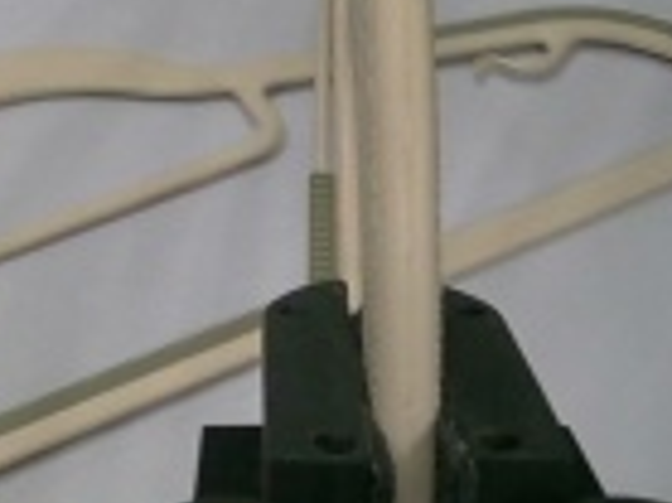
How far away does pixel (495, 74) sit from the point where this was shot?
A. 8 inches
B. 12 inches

B

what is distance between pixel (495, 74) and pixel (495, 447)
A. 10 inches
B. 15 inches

A

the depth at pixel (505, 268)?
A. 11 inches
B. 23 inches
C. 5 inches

A

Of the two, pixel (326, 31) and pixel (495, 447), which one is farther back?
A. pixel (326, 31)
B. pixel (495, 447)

A

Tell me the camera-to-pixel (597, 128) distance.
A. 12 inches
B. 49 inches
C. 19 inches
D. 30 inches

A

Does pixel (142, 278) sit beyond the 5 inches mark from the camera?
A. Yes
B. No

A

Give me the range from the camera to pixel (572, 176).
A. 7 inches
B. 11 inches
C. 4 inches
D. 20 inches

B

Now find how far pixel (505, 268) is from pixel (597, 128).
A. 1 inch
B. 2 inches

B

